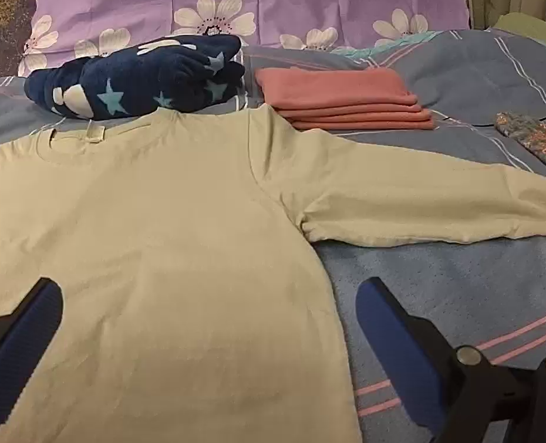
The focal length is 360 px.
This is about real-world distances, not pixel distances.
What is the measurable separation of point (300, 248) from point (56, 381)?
19.5 centimetres

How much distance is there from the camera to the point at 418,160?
0.344m

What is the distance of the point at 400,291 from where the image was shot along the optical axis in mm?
248

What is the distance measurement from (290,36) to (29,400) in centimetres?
101.2

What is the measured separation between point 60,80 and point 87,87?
0.245 feet

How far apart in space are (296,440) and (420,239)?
0.180m

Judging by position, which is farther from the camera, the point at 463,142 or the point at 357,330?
the point at 463,142

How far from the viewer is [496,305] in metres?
0.229

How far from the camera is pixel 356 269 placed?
0.874 feet

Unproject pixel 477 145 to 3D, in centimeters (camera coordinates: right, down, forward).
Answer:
(24.7, -7.9, 37.3)

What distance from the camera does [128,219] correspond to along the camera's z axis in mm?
300

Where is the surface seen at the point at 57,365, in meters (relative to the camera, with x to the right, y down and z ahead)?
(-0.133, 0.099, 0.190)

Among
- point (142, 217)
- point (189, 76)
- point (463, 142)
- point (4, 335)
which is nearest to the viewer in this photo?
point (4, 335)

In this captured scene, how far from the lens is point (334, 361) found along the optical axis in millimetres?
208

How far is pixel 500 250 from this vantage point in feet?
0.865

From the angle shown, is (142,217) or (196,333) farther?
(142,217)

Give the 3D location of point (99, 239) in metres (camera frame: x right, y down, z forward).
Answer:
(-0.145, 0.018, 0.280)

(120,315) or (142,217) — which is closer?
(120,315)

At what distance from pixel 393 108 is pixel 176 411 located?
0.390m

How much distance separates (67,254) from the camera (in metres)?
0.265

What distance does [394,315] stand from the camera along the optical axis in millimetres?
93

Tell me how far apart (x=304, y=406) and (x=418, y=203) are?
0.192 m

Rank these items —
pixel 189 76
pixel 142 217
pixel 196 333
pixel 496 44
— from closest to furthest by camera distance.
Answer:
pixel 196 333, pixel 142 217, pixel 189 76, pixel 496 44
